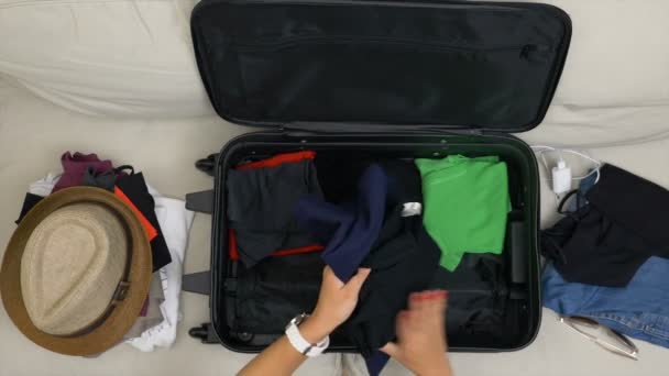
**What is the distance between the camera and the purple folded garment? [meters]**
1.089 m

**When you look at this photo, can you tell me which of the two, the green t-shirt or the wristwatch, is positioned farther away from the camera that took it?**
the green t-shirt

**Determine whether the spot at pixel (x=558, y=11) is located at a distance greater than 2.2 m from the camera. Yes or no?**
no

